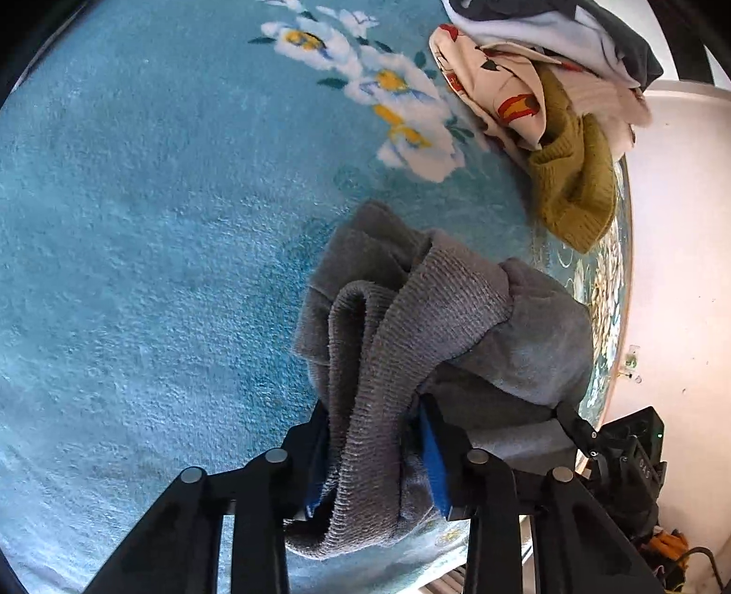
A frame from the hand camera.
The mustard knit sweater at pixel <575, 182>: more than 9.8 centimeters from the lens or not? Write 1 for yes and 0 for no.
1
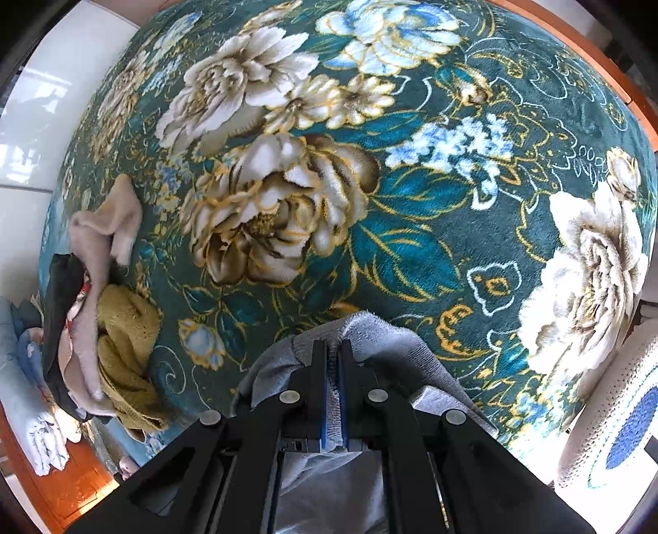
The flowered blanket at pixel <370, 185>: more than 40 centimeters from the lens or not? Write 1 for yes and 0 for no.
0
